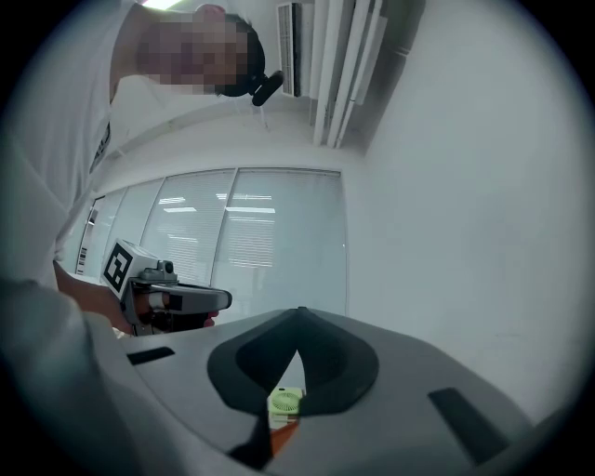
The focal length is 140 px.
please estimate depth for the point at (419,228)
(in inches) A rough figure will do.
25 inches.
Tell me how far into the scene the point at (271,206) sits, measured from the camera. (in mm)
1205 millimeters.
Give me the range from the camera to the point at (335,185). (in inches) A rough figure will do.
51 inches.
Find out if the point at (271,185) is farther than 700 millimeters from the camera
Yes.
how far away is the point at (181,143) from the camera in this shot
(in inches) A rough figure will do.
60 inches.
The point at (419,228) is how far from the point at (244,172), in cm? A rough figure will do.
153 centimeters.
